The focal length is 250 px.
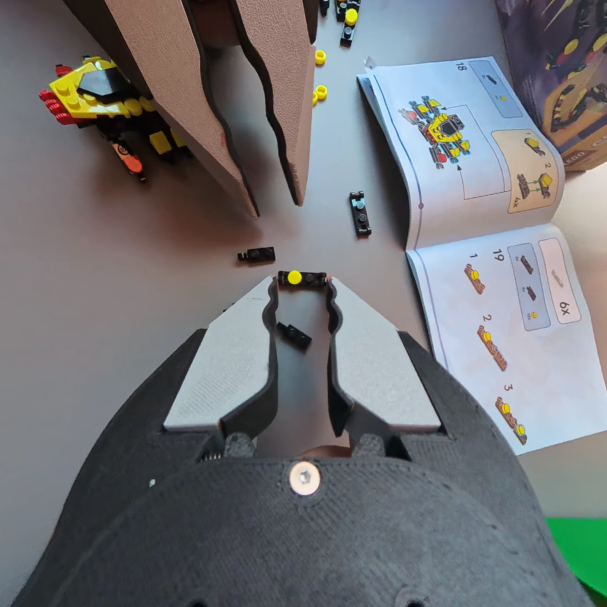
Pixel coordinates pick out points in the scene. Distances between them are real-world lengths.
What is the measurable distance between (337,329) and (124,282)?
0.425ft

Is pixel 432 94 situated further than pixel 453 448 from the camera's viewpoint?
Yes

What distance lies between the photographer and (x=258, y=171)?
162 millimetres

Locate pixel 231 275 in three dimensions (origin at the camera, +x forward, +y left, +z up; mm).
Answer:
(153, 44, 17)

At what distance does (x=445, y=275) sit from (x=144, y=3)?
0.181 m

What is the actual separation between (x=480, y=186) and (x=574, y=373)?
13.1cm

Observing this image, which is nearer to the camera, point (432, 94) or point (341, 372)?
point (341, 372)

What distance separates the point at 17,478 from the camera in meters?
0.132

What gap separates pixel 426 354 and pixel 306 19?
133 millimetres

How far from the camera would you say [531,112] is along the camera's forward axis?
172 millimetres

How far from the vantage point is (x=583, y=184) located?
17.7 cm

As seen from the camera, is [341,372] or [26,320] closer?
[341,372]

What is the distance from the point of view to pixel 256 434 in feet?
0.242

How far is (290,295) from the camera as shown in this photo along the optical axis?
15.5cm

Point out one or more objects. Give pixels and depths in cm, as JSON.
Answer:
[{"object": "open instruction booklet", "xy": [476, 230], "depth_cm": 16.3}, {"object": "small black plate", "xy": [312, 279], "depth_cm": 15.1}]

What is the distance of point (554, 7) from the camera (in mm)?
151

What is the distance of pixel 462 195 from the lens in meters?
0.150

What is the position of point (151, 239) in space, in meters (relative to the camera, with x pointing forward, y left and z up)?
(0.152, 0.091, 0.038)
